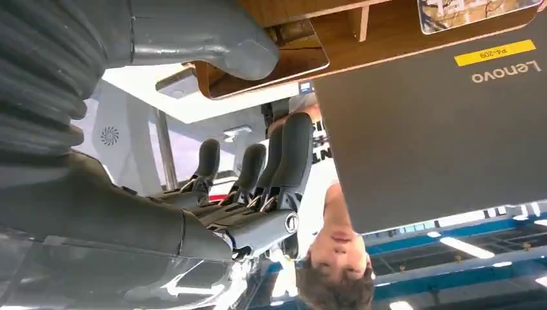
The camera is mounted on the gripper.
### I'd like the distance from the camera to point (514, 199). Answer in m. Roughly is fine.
approximately 0.23 meters

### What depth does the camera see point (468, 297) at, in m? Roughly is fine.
approximately 2.90 meters

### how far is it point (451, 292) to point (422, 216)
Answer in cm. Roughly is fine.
approximately 363 centimeters

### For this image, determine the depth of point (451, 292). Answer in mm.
approximately 3026 millimeters

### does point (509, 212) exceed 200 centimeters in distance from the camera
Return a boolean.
true

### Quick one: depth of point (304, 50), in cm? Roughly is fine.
approximately 13 centimeters

